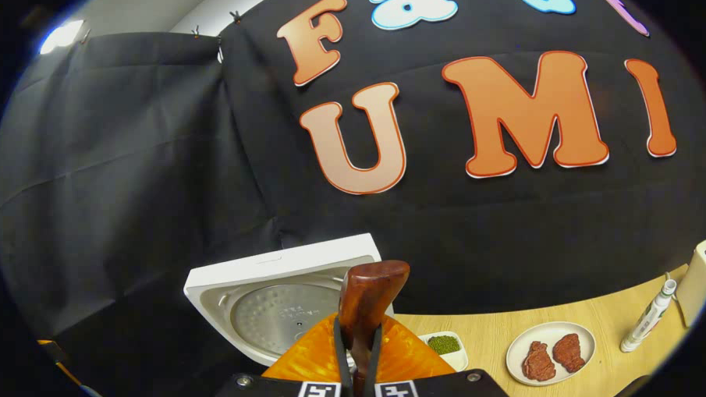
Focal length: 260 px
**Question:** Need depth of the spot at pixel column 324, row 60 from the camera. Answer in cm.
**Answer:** 62 cm

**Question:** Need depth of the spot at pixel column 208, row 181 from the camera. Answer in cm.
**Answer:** 71 cm

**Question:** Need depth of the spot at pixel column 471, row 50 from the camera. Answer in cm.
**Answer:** 44 cm

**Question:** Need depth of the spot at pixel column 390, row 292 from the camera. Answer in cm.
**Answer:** 11 cm

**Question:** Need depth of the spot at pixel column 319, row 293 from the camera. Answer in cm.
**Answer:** 24 cm

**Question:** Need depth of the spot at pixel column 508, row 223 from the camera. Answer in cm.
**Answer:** 53 cm

